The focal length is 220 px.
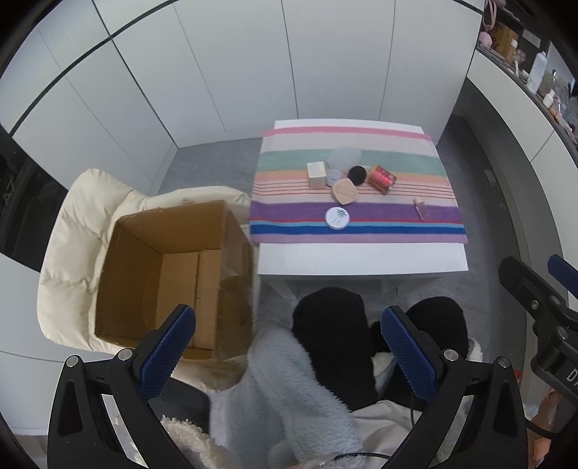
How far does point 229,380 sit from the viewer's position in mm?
408

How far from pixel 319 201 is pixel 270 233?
0.148m

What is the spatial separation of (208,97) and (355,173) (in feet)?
3.295

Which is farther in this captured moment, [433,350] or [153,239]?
[153,239]

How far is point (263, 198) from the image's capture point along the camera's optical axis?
575mm

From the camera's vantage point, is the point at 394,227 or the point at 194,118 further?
the point at 194,118

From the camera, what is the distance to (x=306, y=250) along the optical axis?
0.509 m

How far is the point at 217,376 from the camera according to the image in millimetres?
389

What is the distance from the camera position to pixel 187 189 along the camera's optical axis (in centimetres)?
52.9

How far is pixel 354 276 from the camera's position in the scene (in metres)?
0.485

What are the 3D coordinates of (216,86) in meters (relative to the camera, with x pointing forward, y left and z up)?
(0.925, 0.383, 0.848)

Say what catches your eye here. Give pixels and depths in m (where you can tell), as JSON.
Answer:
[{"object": "cream padded chair", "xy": [72, 260]}, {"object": "open cardboard box", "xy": [173, 277], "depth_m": 0.559}]

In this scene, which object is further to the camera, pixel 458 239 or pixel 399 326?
pixel 458 239

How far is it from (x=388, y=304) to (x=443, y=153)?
107.4cm

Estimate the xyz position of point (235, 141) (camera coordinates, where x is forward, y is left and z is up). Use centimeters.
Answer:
(130.9, 33.8, 67.2)

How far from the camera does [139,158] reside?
1.028 meters

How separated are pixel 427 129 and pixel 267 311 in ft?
4.425

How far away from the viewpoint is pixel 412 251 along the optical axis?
477mm
